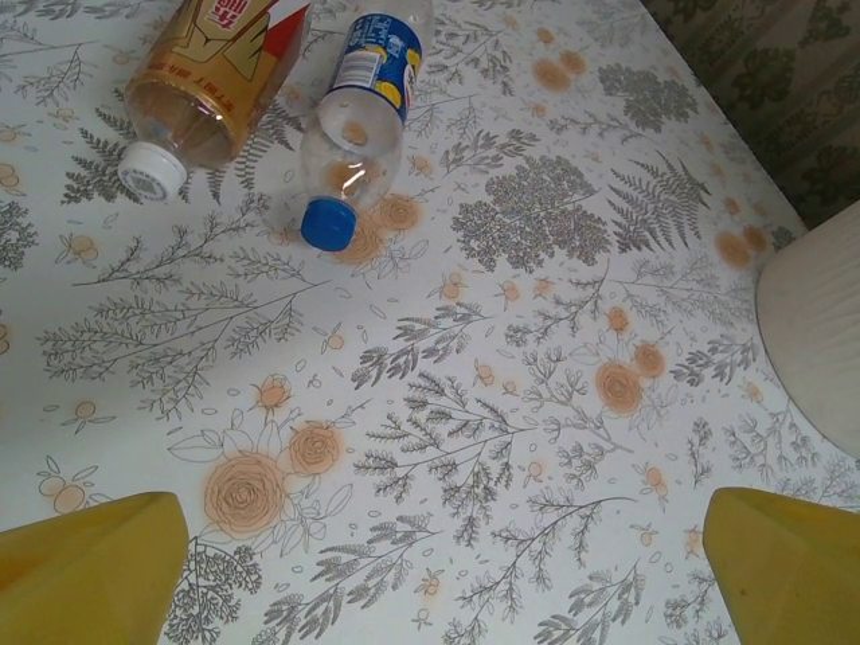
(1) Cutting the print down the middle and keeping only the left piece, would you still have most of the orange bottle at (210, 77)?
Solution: Yes
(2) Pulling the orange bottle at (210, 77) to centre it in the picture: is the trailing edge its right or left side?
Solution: Left
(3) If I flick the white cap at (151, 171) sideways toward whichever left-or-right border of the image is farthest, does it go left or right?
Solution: Right
